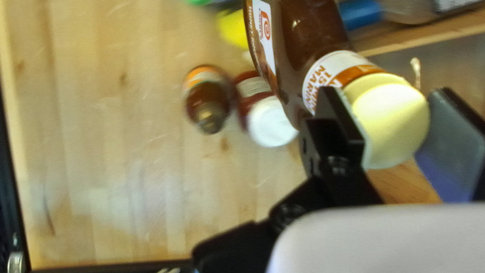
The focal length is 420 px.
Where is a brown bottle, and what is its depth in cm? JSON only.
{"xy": [209, 92], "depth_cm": 46.8}
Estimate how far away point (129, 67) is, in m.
0.57
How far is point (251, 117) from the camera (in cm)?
45.7
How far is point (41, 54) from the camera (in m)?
0.55
